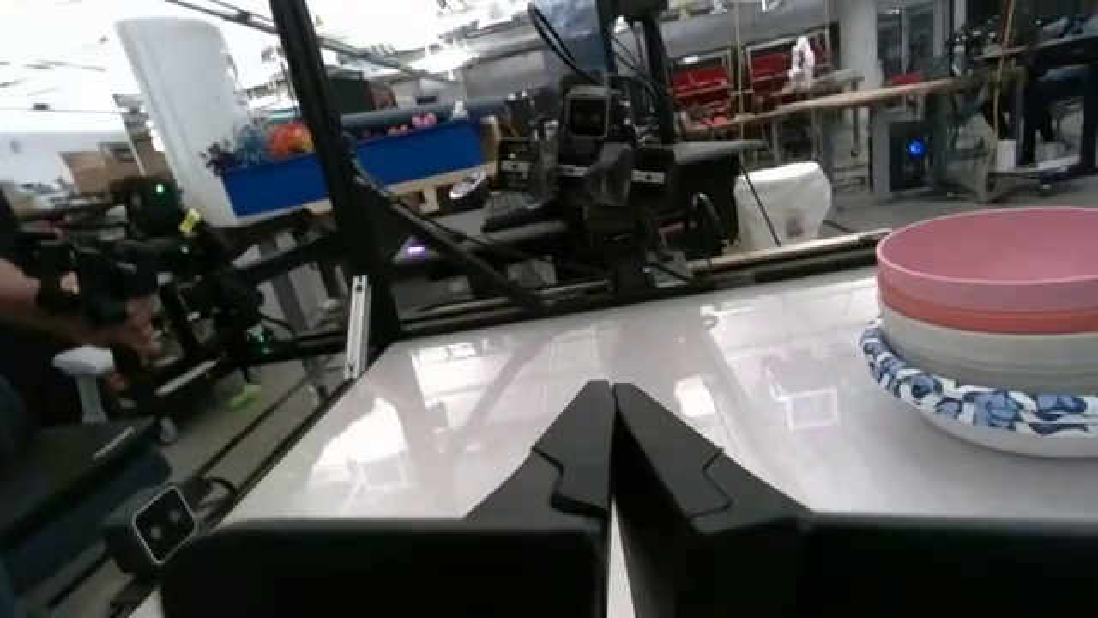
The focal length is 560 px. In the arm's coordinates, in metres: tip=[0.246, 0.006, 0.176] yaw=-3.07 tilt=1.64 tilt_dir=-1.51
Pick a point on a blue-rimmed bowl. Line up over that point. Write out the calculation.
Blue-rimmed bowl: pixel (1031, 423)
Where the gripper would land: below the picture
Error right in the picture ~ 0.238 m
Error up in the picture ~ 0.184 m
Picture right, in the arm's axes = (cos(yaw), sin(yaw)) = (cos(-3.07), sin(-3.07)) = (-0.997, -0.072)
Picture up, in the arm's axes = (-sin(yaw), cos(yaw)) = (0.072, -0.997)
Move = error right * picture right + error up * picture up = 0.238 * (-0.997, -0.072) + 0.184 * (0.072, -0.997) = (-0.224, -0.201) m
Goal = tip + move = (0.246, 0.006) + (-0.224, -0.201) = (0.022, -0.195) m
Distance to move = sqrt((-0.224)**2 + (-0.201)**2) = 0.301 m
Lined up before moving (within 0.02 m)? 0.301 >= 0.02, so no
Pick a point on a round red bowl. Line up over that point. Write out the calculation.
Round red bowl: pixel (1054, 323)
Where the gripper would land: below the picture
Error right in the picture ~ 0.251 m
Error up in the picture ~ 0.191 m
Picture right, in the arm's axes = (cos(yaw), sin(yaw)) = (cos(-3.07), sin(-3.07)) = (-0.997, -0.072)
Picture up, in the arm's axes = (-sin(yaw), cos(yaw)) = (0.072, -0.997)
Move = error right * picture right + error up * picture up = 0.251 * (-0.997, -0.072) + 0.191 * (0.072, -0.997) = (-0.236, -0.208) m
Goal = tip + move = (0.246, 0.006) + (-0.236, -0.208) = (0.010, -0.202) m
Distance to move = sqrt((-0.236)**2 + (-0.208)**2) = 0.315 m
Lined up before moving (within 0.02 m)? 0.315 >= 0.02, so no
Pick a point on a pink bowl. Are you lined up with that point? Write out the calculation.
Pink bowl: pixel (989, 260)
Where the gripper would land: below the picture
Error right in the picture ~ 0.304 m
Error up in the picture ~ 0.310 m
Picture right, in the arm's axes = (cos(yaw), sin(yaw)) = (cos(-3.07), sin(-3.07)) = (-0.997, -0.072)
Picture up, in the arm's axes = (-sin(yaw), cos(yaw)) = (0.072, -0.997)
Move = error right * picture right + error up * picture up = 0.304 * (-0.997, -0.072) + 0.310 * (0.072, -0.997) = (-0.281, -0.331) m
Goal = tip + move = (0.246, 0.006) + (-0.281, -0.331) = (-0.035, -0.325) m
Distance to move = sqrt((-0.281)**2 + (-0.331)**2) = 0.434 m
Lined up (within 0.02 m)? 0.434 >= 0.02, so no
